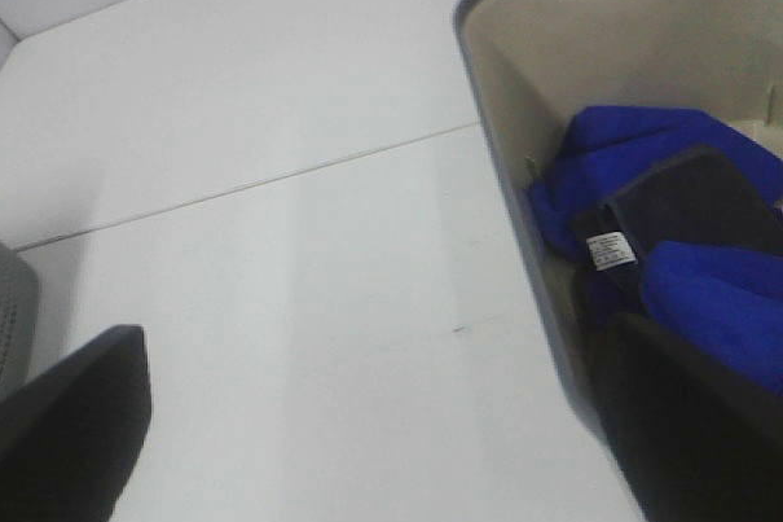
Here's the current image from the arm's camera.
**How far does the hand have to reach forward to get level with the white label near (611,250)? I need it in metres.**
0.316 m.

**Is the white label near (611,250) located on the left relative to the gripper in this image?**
No.

